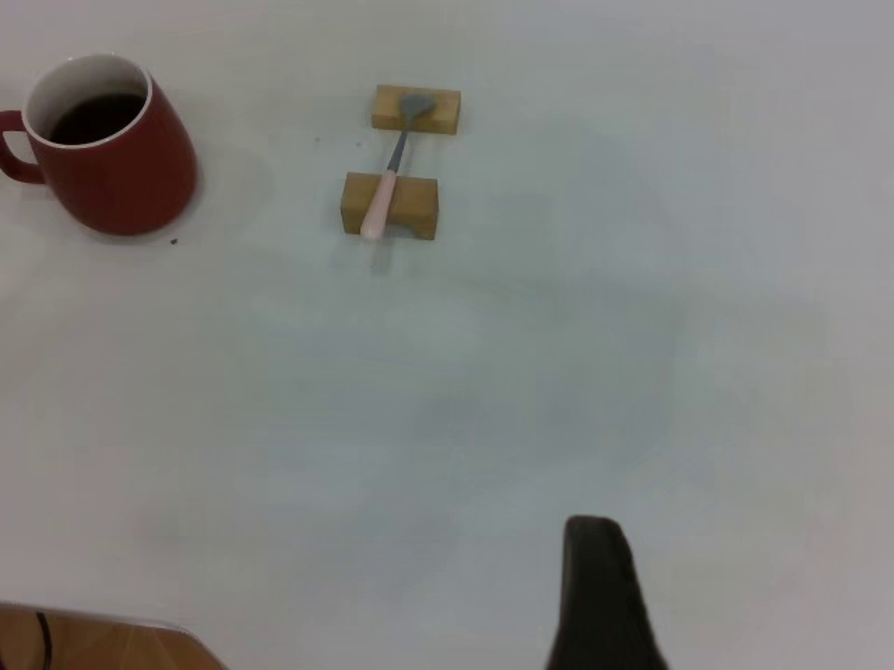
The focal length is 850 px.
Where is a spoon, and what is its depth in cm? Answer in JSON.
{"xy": [383, 194], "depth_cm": 53.7}
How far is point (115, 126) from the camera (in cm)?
56.6
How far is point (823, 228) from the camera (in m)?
0.572
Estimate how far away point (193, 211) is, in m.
0.580
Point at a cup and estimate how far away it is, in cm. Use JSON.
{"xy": [118, 173], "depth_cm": 52.2}
